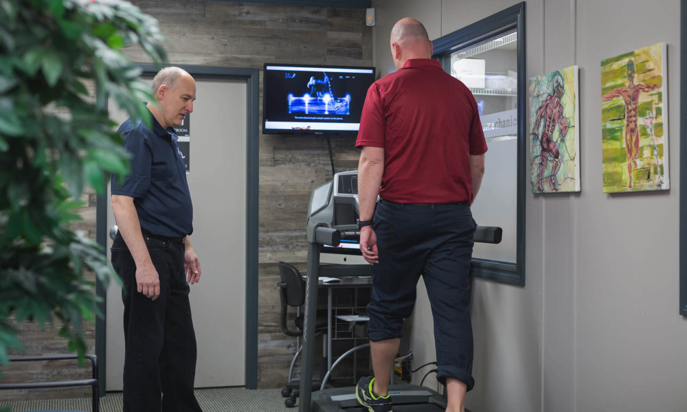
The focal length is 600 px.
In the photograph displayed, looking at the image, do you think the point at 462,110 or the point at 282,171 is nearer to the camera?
the point at 462,110

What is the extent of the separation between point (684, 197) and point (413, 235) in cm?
86

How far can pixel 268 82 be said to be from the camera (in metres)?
3.79

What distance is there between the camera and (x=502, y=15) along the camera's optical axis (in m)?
2.68

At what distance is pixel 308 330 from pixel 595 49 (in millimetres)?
1585

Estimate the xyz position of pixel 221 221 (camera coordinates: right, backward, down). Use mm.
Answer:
(-802, -3930, 102)

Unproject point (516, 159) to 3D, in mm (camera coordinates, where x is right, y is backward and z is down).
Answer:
(769, -2646, -205)

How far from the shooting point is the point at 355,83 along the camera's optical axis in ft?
12.7

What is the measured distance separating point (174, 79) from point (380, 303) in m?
1.16

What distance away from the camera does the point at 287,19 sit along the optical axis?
397cm

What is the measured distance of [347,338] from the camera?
358 centimetres

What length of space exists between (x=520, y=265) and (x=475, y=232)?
0.79 ft

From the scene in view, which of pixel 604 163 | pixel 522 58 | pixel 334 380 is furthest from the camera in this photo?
pixel 334 380

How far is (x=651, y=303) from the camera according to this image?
6.05 feet

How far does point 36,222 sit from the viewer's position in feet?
2.21

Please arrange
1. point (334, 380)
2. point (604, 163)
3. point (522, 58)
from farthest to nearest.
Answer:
point (334, 380) → point (522, 58) → point (604, 163)

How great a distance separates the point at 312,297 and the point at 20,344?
1940mm

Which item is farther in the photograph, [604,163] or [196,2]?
[196,2]

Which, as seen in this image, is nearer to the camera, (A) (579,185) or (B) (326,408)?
(A) (579,185)

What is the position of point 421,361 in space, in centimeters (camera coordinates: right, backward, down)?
(46, -352, 92)

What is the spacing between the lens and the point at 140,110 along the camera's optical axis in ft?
2.17

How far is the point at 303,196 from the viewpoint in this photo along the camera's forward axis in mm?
3971

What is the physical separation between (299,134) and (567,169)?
6.84 feet
